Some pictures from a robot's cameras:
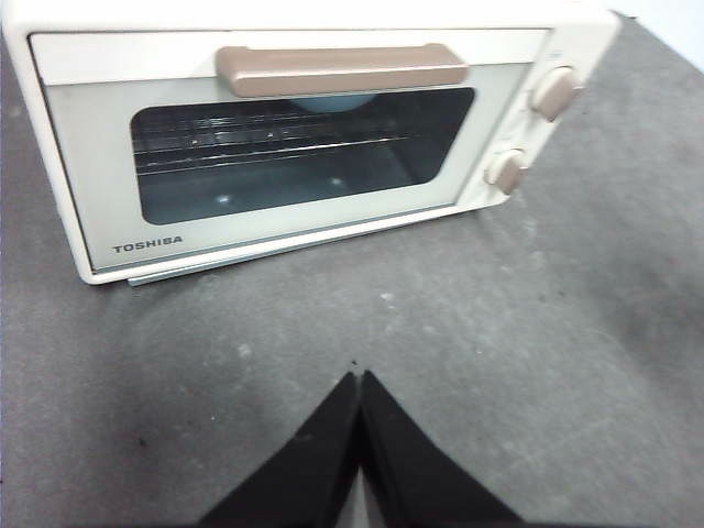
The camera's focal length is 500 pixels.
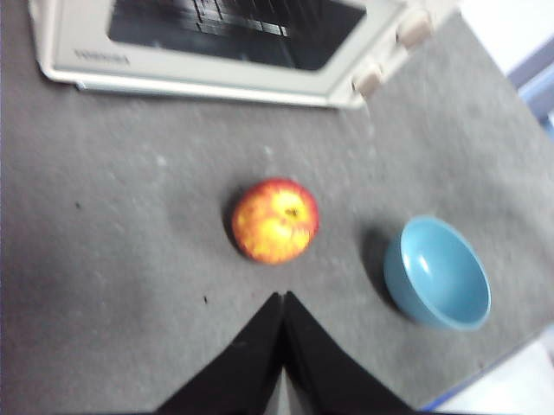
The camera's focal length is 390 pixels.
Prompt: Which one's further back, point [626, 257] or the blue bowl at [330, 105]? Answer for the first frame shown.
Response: point [626, 257]

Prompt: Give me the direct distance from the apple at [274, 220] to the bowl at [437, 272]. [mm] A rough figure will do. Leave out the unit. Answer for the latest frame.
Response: 244

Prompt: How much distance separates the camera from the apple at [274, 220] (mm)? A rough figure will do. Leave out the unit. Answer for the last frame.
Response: 316

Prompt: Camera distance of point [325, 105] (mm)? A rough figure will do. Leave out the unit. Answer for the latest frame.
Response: 541

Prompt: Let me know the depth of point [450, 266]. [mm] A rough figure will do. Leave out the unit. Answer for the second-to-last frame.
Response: 455

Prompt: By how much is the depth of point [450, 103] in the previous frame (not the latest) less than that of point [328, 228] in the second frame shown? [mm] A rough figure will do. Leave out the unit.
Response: 84

